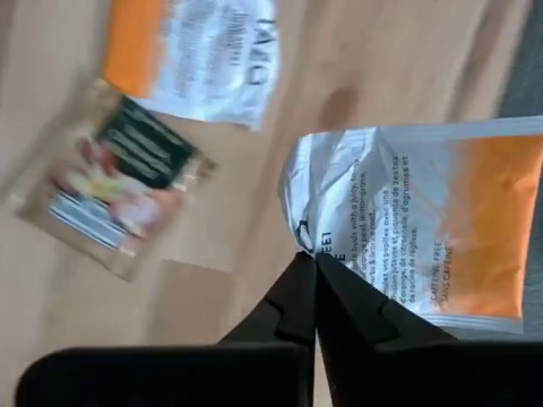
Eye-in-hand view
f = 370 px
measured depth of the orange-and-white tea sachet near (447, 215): 10.1 cm
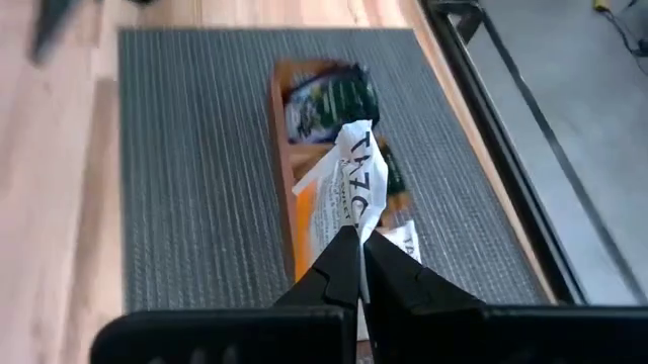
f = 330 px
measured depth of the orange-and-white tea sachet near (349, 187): 11.2 cm
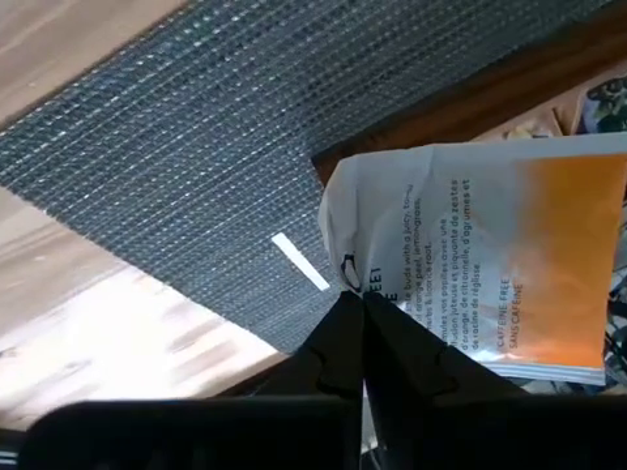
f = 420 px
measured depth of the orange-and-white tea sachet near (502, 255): 10.2 cm
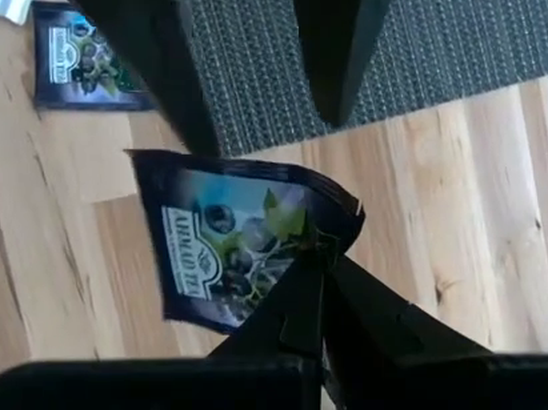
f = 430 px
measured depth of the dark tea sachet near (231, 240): 11.5 cm
